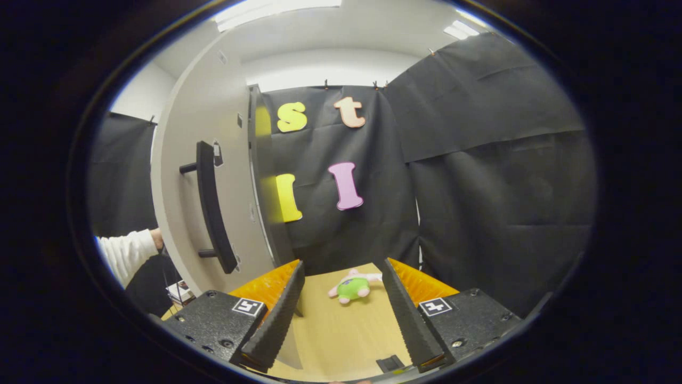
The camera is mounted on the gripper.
Query: In terms of distance from the camera, does pixel x=306, y=228 exceed pixel x=197, y=169? Write 1 for yes and 0 for no.
Result: 1
Query: Distance of pixel x=398, y=258 from camera < 140 cm? Write 1 for yes and 0 for no.
Result: 1
Query: Given pixel x=405, y=298 and pixel x=448, y=136, return the one closer to the camera.
Result: I'd say pixel x=405, y=298.
Query: how far away is pixel x=428, y=184 from the camera in this shot
Result: Roughly 76.8 cm.
Query: Depth estimate for pixel x=432, y=243, please.
Result: Approximately 79.3 cm.
Query: Based on this photo, what's the distance between pixel x=306, y=228 and pixel x=398, y=258?
Result: approx 57.4 cm
